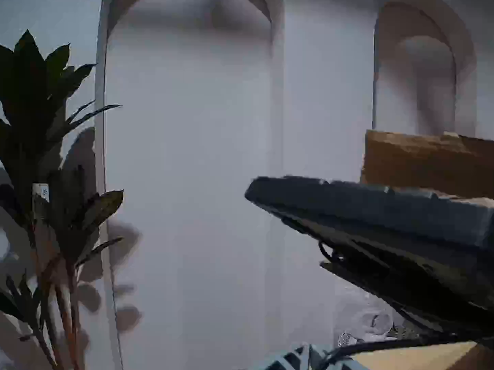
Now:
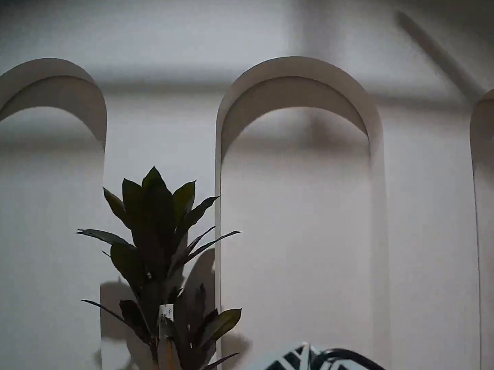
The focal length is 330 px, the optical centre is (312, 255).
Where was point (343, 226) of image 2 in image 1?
[239, 115]
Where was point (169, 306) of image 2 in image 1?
[44, 186]
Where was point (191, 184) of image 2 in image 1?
[65, 48]
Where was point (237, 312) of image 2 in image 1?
[119, 194]
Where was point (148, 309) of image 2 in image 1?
[22, 190]
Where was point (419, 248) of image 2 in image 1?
[314, 141]
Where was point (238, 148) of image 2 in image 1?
[128, 21]
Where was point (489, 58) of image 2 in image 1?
out of view
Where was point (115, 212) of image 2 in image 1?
out of view
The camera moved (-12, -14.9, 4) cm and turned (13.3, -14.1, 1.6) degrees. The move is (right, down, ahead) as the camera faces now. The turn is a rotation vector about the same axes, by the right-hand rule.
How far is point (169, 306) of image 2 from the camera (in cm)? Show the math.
In image 1: (44, 186)
Lens distortion: too large to triangulate
Estimated depth ~ 125.4 cm
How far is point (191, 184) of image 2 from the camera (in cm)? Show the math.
In image 1: (65, 48)
Lens distortion: too large to triangulate
Estimated depth ~ 111.4 cm
